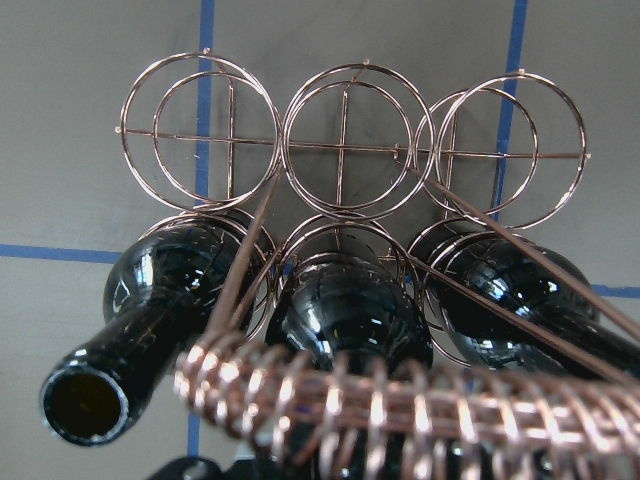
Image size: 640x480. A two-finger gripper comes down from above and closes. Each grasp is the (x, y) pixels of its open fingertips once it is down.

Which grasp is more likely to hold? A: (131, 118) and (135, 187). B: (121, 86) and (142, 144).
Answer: B

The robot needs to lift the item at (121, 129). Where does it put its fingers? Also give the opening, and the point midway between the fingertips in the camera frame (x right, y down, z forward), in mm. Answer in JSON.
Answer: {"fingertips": [[126, 91], [139, 213]], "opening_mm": 86, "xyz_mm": [-138, -60, 332]}

